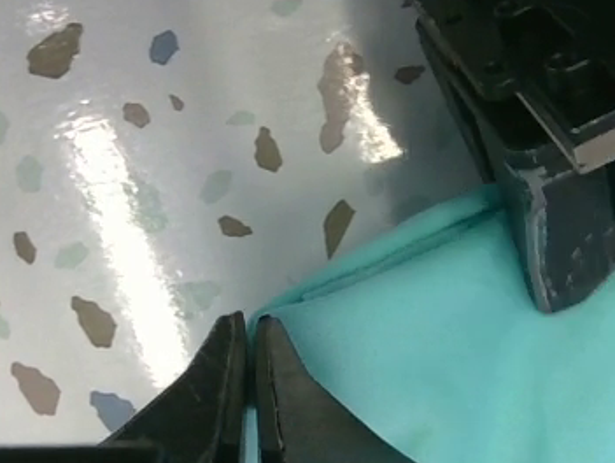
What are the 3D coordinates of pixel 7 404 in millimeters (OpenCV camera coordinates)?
(-98, 56, 217)

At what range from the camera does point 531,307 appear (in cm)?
18.2

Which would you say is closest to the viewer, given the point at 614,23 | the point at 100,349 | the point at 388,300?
the point at 614,23

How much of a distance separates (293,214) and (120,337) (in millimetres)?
68

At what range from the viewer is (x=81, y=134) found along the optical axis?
0.199 metres

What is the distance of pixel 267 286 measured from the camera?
0.215m

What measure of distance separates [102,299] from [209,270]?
35 millimetres

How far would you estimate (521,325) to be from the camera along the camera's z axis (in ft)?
0.594

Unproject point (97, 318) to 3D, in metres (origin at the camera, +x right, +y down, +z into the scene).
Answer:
(-0.066, 0.027, 0.213)

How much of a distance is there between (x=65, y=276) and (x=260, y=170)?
0.069m

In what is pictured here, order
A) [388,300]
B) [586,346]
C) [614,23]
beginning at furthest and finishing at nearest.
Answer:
[586,346] > [388,300] > [614,23]

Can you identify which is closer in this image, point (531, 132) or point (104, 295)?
point (531, 132)

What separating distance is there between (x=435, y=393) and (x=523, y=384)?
0.030 metres

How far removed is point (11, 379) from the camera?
0.215 meters

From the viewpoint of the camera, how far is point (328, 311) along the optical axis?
171 millimetres

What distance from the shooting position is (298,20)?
19.7 centimetres

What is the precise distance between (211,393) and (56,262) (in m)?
0.129

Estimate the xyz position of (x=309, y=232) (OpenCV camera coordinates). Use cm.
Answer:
(0.0, 0.0, 21.2)

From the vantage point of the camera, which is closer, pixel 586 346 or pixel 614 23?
pixel 614 23

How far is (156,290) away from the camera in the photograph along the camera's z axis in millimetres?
212

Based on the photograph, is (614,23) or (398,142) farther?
(398,142)

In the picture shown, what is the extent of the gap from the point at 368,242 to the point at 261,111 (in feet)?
0.161

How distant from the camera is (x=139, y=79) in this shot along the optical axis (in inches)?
7.77
